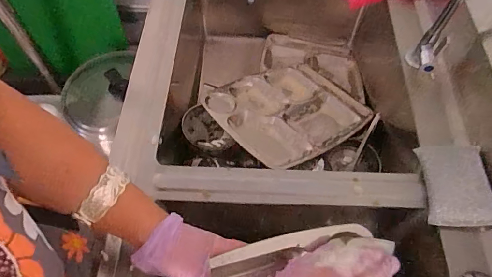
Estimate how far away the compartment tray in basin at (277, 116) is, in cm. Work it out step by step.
Edge pixels: (207, 112), (373, 113)
Physical span ≈ 35.0 cm
Span in pixels = √((373 - 207)² + (113 - 112)²) = 166 px
Focal length ≈ 370 px
Depth = focal length × physical span / span in pixels = 370 × 35.0 / 166 = 78.0 cm
